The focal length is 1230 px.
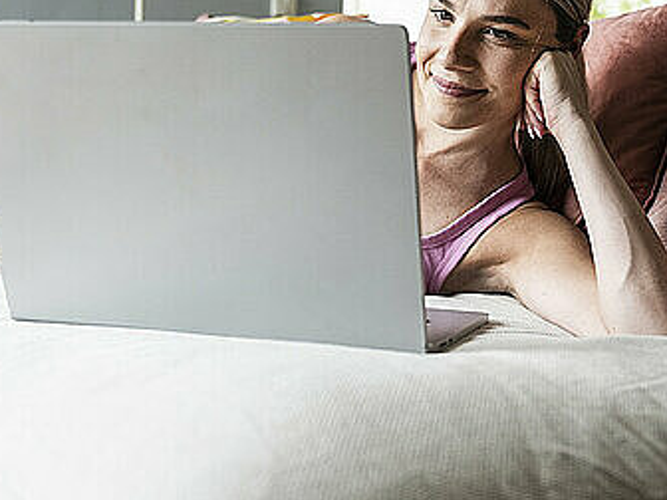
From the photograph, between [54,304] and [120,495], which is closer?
[120,495]

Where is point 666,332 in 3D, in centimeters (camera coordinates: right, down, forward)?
(30, 7, 112)

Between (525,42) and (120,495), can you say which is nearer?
(120,495)

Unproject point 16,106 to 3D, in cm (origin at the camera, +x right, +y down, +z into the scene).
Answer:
(-25, -11, 98)

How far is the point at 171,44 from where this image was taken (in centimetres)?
89

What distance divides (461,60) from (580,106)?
13cm

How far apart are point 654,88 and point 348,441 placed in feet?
2.66

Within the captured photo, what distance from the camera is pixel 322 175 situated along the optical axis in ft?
2.92

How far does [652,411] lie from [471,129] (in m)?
0.55

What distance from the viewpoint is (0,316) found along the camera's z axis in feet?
3.65

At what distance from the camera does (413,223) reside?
2.89ft

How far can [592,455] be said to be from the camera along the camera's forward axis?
793mm

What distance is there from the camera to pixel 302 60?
0.86 meters

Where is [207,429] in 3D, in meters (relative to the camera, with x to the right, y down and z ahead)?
(-0.08, 0.11, 0.75)

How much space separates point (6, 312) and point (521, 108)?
1.84 ft

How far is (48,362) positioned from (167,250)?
0.13 meters

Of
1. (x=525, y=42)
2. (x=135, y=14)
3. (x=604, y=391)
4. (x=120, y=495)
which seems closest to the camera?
(x=120, y=495)

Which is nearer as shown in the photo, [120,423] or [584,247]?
[120,423]

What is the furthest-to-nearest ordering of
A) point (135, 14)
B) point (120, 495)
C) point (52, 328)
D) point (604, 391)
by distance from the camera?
point (135, 14)
point (52, 328)
point (604, 391)
point (120, 495)

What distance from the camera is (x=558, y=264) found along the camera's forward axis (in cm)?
126

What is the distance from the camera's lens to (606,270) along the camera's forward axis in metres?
1.15

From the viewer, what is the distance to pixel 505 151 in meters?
1.37

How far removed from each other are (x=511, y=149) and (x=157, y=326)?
0.52 metres
